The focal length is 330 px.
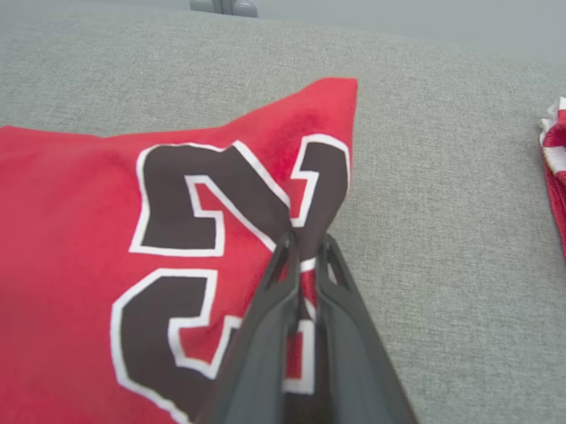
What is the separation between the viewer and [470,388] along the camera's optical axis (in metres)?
0.137

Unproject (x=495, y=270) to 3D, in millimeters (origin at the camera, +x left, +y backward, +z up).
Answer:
(-110, -164, -30)

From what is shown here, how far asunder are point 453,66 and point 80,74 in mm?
279

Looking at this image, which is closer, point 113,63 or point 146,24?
point 113,63

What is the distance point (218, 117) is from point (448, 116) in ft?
0.509

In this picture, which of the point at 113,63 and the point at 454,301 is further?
the point at 113,63

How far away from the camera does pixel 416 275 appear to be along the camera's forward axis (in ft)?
0.527

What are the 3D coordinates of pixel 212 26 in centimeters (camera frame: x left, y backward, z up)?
(5.9, -27.3, 15.5)

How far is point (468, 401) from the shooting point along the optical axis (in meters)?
0.135

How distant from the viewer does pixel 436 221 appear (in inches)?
6.96

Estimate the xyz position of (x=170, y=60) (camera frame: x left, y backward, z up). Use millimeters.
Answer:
(81, -239, 110)

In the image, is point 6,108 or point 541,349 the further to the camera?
point 6,108

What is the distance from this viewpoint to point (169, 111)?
20.9cm

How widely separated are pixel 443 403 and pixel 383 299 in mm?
49

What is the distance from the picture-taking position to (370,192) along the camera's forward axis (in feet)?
0.605

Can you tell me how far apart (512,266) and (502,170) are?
66mm

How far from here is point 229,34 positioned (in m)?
0.266

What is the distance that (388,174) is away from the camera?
0.192m

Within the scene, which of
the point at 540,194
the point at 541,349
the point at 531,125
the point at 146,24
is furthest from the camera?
the point at 146,24

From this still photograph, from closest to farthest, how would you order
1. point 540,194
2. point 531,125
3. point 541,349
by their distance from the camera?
point 541,349 → point 540,194 → point 531,125

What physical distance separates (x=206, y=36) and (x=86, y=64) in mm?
91

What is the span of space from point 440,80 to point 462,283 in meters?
0.162

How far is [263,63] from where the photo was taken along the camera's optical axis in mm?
241
